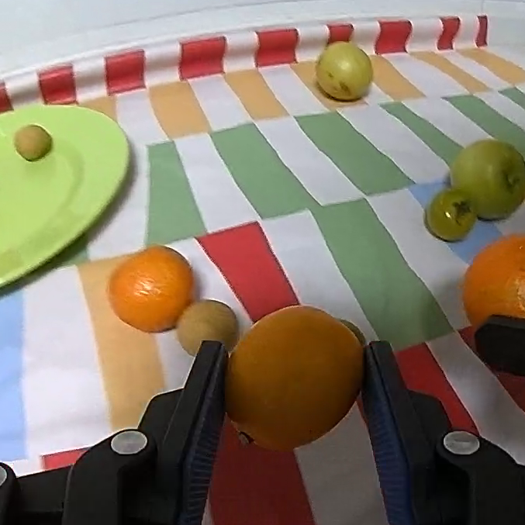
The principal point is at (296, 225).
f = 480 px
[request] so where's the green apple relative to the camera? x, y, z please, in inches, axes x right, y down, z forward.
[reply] 4.5, -1.3, 10.3
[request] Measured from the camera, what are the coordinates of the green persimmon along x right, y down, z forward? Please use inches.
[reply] 3.4, -0.4, 10.0
